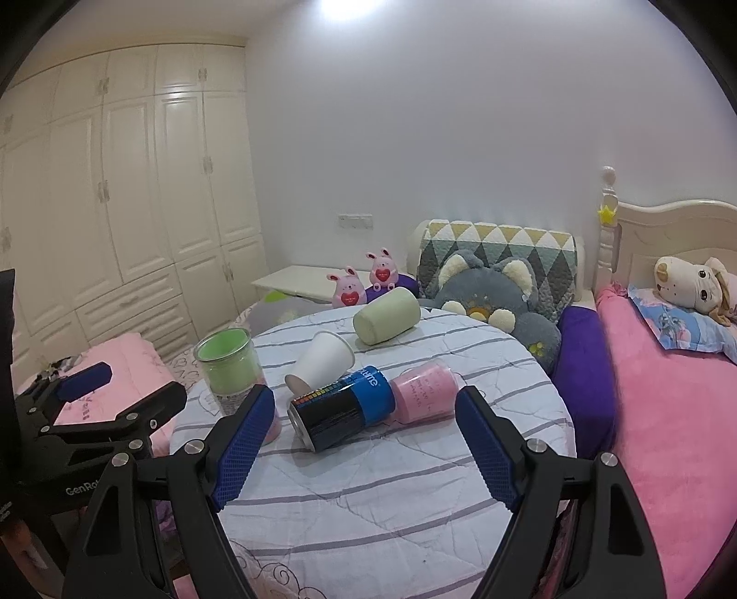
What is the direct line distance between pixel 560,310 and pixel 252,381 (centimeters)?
101.5

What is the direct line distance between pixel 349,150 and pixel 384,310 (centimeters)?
129.0

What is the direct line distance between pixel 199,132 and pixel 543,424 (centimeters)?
230.8

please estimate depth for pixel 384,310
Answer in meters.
0.478

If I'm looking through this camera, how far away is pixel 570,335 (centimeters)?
67.2

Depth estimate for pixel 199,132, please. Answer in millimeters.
1447

